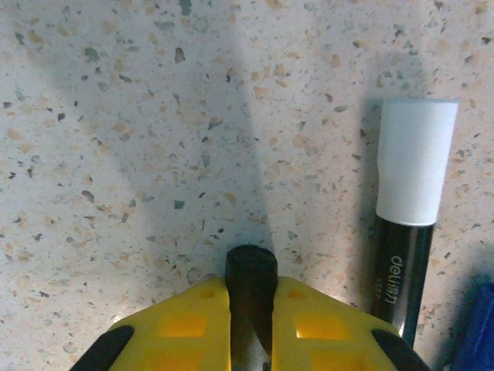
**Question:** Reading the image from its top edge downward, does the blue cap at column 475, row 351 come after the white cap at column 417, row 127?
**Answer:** Yes.

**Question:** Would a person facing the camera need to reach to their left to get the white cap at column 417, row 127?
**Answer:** Yes.

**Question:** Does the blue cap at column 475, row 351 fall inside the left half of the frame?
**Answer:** No.

